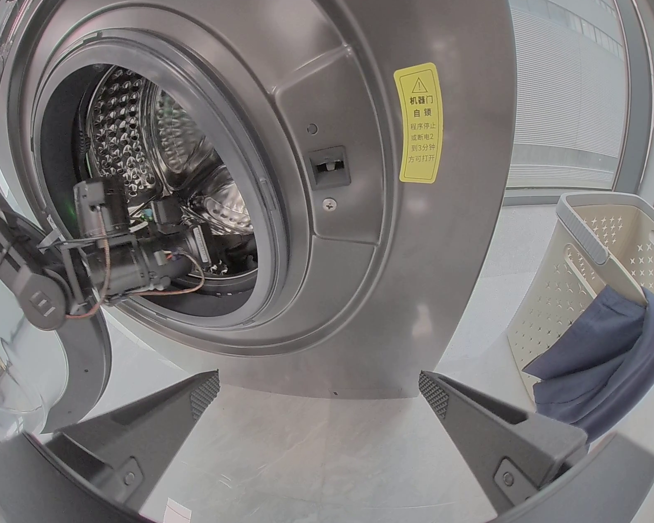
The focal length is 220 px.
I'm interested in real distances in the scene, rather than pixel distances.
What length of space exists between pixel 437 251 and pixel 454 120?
0.077m

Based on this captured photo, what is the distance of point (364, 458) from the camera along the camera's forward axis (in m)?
0.319

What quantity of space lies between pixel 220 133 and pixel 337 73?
6.5cm

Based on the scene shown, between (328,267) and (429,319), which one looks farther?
(429,319)

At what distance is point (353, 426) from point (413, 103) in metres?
0.501

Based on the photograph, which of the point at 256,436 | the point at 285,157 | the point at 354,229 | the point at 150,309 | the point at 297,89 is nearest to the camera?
the point at 297,89

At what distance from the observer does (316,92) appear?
8.2 centimetres

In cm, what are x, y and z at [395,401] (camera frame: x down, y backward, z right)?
(29.3, -39.2, 14.6)

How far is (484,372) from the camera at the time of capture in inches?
15.14

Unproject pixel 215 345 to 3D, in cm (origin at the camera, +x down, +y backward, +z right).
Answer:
(12.7, -28.6, -16.8)

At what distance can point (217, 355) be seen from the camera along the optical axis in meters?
0.308

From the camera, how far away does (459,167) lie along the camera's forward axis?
9.3cm

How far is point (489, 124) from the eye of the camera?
0.076 meters

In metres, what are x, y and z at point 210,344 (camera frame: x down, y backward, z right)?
(0.127, -0.288, -0.177)

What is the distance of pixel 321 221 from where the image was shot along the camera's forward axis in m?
0.131

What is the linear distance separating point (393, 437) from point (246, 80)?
533 mm

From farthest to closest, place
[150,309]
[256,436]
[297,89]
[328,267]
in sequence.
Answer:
[256,436] → [150,309] → [328,267] → [297,89]

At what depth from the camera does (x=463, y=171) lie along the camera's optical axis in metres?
0.094

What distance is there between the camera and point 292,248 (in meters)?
0.148

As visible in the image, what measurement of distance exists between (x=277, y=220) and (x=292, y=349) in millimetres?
185

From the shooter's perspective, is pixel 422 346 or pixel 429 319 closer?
pixel 429 319

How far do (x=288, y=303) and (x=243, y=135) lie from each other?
0.465ft

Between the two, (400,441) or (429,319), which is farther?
(400,441)
